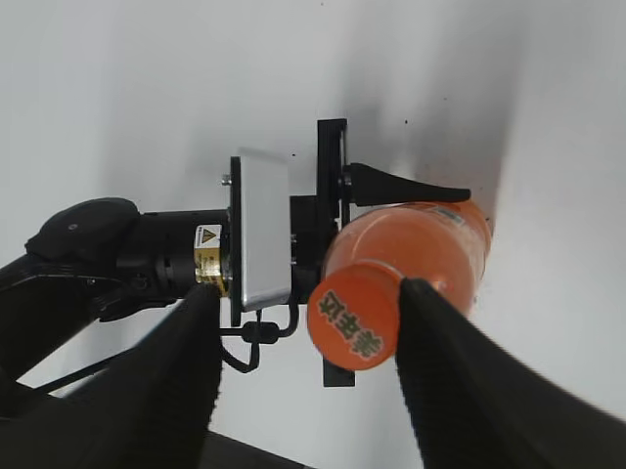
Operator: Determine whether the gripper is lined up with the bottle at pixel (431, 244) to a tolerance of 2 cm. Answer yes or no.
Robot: no
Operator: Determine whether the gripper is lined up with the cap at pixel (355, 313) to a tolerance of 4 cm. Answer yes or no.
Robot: yes
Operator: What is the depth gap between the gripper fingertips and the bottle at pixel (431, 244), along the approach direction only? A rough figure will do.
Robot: That'd be 5 cm.
